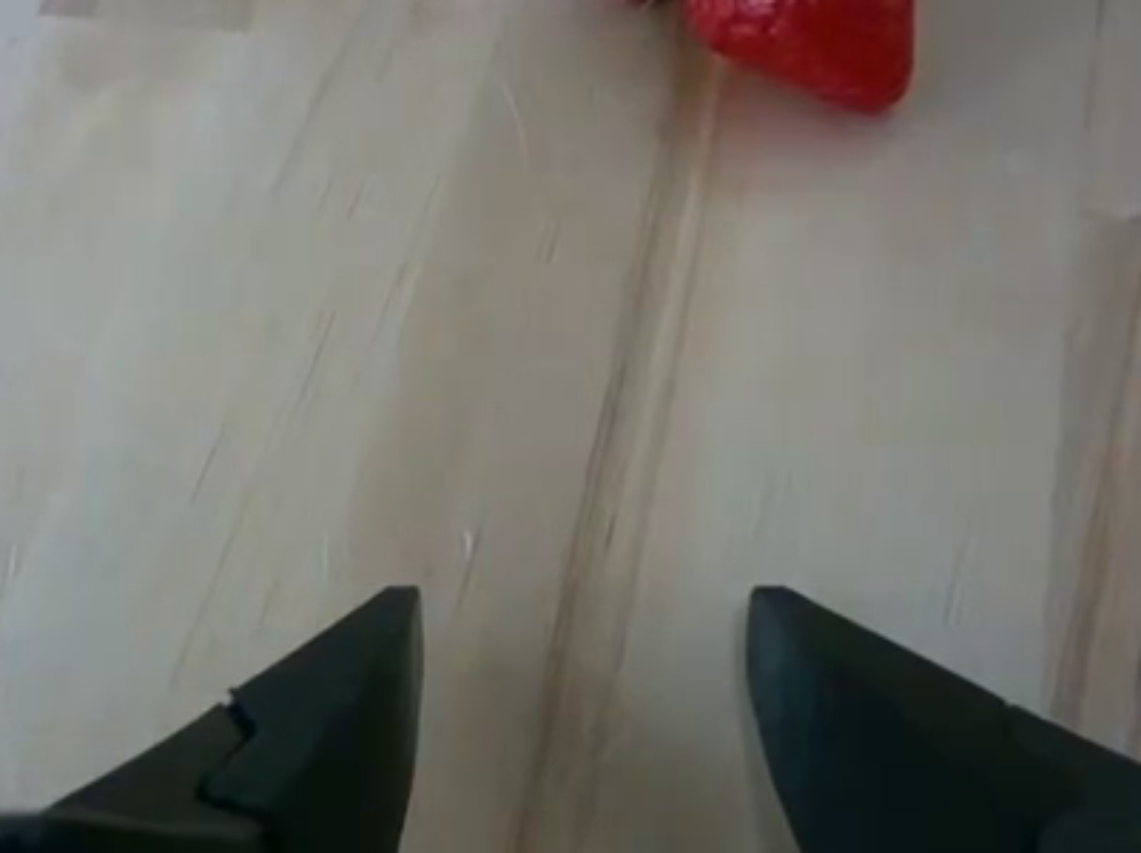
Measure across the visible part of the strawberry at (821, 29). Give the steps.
Real size ≈ 2.9 cm
Endpoints: (692, 29), (914, 29)
Size in the image = 914 - 692 = 222 px
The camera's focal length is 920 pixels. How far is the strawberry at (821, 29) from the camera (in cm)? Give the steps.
Distance from the camera = focal length · real size / size in the image = 920 · 2.9 / 222 = 12.0 cm
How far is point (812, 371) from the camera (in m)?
0.122
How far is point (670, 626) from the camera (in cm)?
11.4
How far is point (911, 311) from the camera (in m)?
0.123
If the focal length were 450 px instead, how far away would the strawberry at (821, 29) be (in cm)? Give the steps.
Distance from the camera = focal length · real size / size in the image = 450 · 2.9 / 222 = 5.9 cm
